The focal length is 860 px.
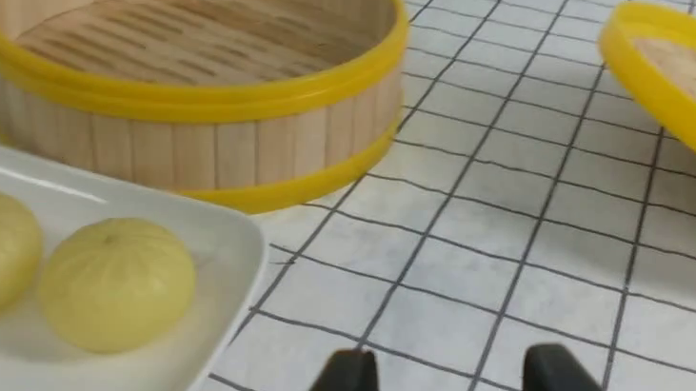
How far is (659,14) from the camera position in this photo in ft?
1.648

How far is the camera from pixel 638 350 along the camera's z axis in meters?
0.351

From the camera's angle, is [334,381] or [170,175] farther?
[170,175]

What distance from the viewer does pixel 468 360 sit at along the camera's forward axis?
0.343m

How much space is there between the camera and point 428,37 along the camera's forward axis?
61.6 centimetres

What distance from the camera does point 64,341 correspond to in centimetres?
33.8

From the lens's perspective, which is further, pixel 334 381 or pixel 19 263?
pixel 19 263

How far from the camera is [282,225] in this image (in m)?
0.417

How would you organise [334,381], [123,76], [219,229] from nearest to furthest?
[334,381]
[219,229]
[123,76]

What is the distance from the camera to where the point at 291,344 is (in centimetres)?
34.8

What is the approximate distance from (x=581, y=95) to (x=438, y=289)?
228 mm

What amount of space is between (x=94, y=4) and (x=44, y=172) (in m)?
0.179

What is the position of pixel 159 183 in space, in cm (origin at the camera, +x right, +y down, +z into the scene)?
(-8.7, -0.6, 40.9)

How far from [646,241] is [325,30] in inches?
9.50

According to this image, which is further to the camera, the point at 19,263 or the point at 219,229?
the point at 219,229

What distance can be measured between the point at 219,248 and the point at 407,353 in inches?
3.61

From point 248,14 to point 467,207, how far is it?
214 millimetres

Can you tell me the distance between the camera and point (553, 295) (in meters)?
0.378

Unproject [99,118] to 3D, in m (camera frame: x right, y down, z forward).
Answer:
(-0.110, -0.034, 0.394)

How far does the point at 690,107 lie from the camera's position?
35.5cm

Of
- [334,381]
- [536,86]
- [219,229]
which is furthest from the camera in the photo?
[536,86]

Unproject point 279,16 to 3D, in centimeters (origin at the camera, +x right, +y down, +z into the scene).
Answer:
(-4.4, -11.5, 56.0)

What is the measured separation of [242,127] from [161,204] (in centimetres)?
4.9
